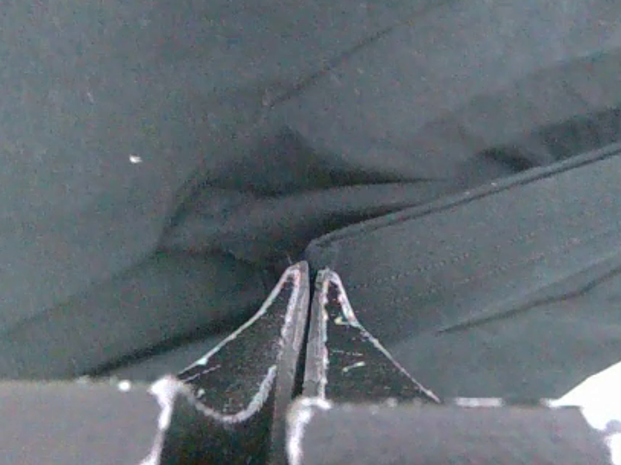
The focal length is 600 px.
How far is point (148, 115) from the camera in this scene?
170 mm

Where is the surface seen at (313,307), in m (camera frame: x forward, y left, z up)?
(0.119, -0.001, -0.015)

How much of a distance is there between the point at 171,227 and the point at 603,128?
0.582ft

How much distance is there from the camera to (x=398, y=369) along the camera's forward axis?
0.087 meters

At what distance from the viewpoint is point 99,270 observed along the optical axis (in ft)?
0.574

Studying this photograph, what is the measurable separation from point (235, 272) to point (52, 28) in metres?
0.086

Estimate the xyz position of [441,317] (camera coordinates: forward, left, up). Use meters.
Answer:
(0.171, -0.038, -0.025)

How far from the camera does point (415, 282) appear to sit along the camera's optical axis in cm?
16.9

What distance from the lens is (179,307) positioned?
18.7 cm

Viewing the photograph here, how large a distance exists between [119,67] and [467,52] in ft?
0.381

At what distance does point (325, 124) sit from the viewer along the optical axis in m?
0.191

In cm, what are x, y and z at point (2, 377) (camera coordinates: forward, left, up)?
(17.2, 8.6, -4.0)

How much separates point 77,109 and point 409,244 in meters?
0.098

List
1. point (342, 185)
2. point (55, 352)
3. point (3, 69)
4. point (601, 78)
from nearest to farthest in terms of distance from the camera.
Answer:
1. point (3, 69)
2. point (55, 352)
3. point (342, 185)
4. point (601, 78)

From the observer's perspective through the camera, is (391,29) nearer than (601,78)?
Yes

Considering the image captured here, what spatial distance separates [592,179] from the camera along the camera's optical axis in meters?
0.180

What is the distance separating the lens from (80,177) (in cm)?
16.7

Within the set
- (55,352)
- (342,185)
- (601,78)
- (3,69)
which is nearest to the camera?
(3,69)

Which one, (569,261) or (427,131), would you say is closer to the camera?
(569,261)

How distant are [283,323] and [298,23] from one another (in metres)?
0.108

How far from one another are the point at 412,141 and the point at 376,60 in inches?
1.22

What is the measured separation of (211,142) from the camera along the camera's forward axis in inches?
7.01

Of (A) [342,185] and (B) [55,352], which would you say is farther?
(A) [342,185]
